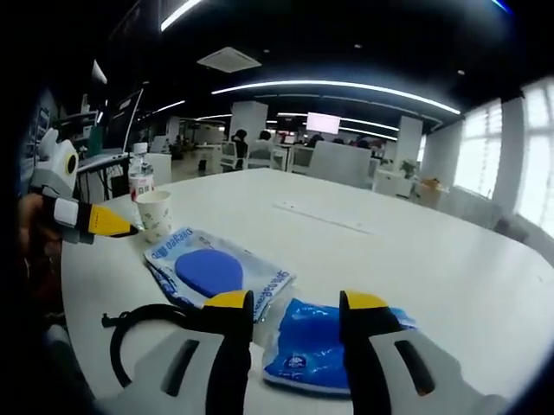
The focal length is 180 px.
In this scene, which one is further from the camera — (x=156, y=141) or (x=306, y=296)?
(x=156, y=141)

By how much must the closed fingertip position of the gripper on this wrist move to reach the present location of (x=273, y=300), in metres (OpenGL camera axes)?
(-0.034, -0.057, -0.080)

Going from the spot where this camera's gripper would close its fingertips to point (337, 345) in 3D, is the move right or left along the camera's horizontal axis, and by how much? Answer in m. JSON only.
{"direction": "right", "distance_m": 0.027}

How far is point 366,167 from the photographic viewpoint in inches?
47.87

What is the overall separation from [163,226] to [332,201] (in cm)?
54.9

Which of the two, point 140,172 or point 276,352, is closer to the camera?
point 276,352

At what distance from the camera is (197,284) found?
19.9 centimetres

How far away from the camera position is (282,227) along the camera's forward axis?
40.7cm

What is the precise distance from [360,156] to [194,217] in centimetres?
118.7

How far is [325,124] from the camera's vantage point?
9.953ft

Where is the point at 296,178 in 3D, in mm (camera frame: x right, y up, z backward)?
(21, 170, -963)

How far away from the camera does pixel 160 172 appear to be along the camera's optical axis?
1587 mm

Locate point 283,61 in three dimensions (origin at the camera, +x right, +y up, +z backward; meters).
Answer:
(-0.176, 2.880, -2.675)

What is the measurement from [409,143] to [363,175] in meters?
4.22

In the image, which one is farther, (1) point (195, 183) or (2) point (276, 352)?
(1) point (195, 183)

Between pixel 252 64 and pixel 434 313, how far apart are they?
13.276ft

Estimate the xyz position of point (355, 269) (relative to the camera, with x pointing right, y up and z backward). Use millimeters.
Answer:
(108, -102, -292)

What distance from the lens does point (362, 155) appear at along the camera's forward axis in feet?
4.02

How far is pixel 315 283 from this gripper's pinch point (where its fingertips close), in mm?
136

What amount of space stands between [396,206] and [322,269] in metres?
0.62

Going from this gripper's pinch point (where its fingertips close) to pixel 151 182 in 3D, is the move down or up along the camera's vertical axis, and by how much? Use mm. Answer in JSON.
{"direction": "up", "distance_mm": 111}

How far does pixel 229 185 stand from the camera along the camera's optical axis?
2.239 feet

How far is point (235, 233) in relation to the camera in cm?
35.3

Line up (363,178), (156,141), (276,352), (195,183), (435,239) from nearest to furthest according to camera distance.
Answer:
(276,352)
(435,239)
(195,183)
(363,178)
(156,141)

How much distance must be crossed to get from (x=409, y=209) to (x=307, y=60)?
3323mm

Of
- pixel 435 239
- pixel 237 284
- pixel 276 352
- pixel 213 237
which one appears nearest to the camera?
pixel 276 352

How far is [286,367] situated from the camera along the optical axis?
0.11m
